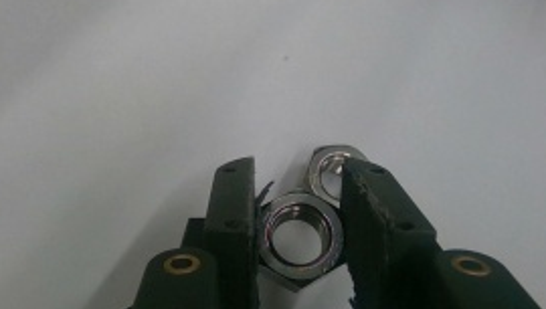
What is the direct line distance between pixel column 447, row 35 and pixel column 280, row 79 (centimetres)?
~7.7 centimetres
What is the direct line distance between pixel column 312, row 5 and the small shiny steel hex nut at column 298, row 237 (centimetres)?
~10.0 centimetres
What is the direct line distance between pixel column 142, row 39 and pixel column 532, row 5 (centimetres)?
~17.2 centimetres
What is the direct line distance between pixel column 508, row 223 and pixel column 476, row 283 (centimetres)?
~9.6 centimetres
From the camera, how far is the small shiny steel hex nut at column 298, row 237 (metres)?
~0.113 metres
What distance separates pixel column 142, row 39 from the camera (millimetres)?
~148 millimetres
